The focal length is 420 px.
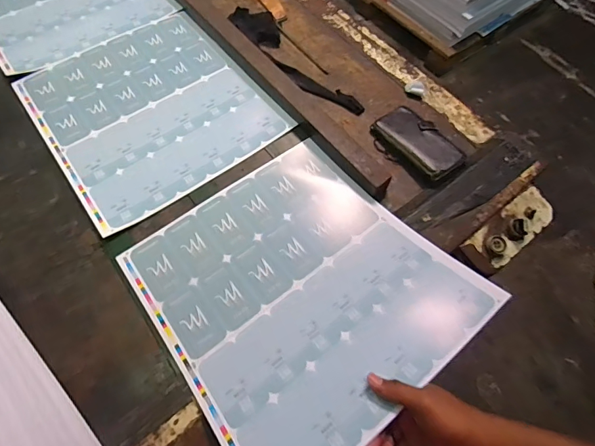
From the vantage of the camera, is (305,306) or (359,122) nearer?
(305,306)

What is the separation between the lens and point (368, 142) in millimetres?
722

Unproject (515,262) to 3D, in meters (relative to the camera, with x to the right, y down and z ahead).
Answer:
(0.737, 0.125, 1.445)

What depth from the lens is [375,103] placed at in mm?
759

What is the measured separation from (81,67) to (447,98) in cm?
69.7

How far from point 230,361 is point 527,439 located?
32.9cm

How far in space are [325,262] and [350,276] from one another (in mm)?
42

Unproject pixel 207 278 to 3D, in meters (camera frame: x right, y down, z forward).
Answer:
(-0.127, 0.074, 0.606)

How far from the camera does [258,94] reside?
752 mm

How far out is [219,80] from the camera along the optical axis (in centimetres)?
76.7

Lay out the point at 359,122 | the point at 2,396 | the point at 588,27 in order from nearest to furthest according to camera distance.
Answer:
the point at 2,396 → the point at 359,122 → the point at 588,27

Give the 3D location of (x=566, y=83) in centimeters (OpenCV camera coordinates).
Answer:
(117.4, -61.2, 177.5)

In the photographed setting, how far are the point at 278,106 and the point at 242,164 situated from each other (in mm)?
136

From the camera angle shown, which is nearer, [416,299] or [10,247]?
[416,299]

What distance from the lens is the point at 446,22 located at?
1739mm

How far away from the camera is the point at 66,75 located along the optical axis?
2.474 ft

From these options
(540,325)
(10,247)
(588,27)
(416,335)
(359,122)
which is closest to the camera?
(416,335)

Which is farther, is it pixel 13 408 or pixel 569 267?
pixel 569 267

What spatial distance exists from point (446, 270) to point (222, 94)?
485mm

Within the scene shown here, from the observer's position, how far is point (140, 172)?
2.215 ft

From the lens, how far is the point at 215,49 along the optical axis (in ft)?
2.620

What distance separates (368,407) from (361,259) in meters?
0.194

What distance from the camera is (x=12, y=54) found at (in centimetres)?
77.3
